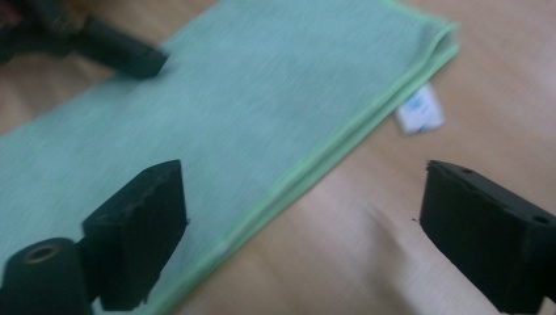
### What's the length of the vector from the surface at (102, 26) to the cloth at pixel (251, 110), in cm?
8.4 cm

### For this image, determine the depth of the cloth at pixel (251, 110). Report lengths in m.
0.149 m

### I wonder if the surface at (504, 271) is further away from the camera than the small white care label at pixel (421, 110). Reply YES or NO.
NO

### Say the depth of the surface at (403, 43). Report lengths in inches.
6.2 in

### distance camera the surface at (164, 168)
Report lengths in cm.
8.4 cm

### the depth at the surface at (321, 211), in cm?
12.8 cm

